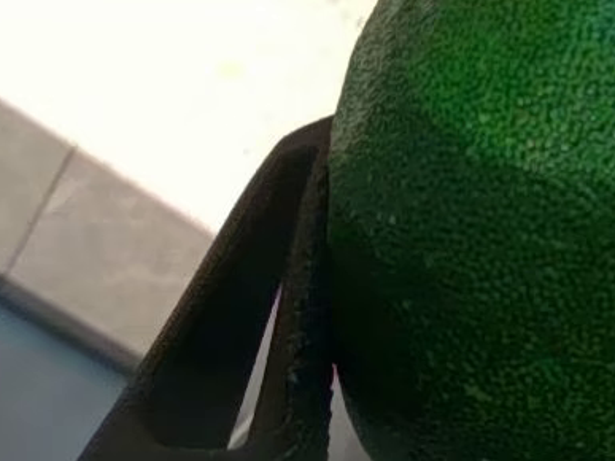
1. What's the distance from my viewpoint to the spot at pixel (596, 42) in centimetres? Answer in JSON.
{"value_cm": 8.0}
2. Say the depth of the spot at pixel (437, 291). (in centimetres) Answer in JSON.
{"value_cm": 9.1}
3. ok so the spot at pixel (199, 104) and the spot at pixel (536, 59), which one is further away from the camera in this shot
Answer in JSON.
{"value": "spot at pixel (199, 104)"}
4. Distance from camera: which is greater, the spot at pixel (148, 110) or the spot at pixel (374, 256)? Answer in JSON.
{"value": "spot at pixel (148, 110)"}
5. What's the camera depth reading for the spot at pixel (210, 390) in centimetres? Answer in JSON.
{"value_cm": 9.5}
